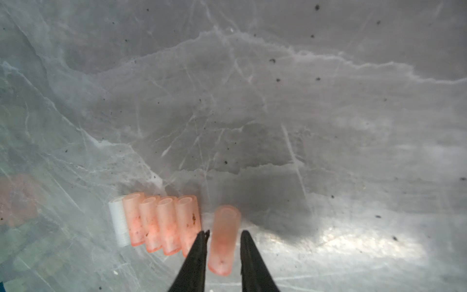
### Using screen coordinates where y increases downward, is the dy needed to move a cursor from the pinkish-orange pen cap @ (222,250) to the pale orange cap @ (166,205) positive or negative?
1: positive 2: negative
2

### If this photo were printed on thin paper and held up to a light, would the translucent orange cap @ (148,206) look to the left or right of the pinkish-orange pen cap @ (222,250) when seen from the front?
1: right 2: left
2

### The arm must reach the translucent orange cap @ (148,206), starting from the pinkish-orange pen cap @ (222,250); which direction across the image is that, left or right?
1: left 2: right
1

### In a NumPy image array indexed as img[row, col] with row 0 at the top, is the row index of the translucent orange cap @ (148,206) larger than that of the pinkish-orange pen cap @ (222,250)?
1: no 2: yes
1

